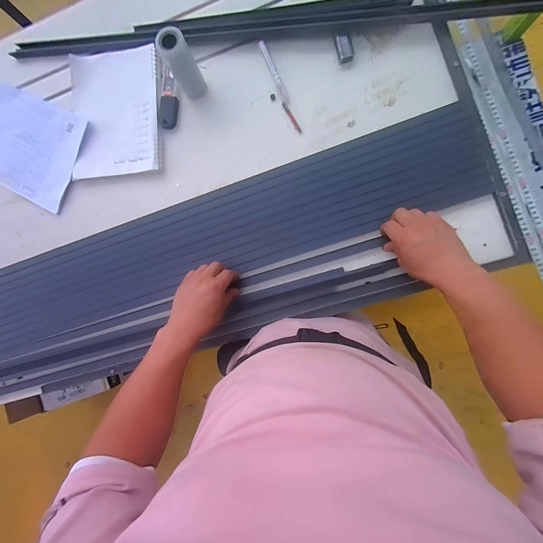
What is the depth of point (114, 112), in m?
0.50
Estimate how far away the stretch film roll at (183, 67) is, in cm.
46.4
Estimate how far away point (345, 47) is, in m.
0.46
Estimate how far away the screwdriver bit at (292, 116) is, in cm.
48.7
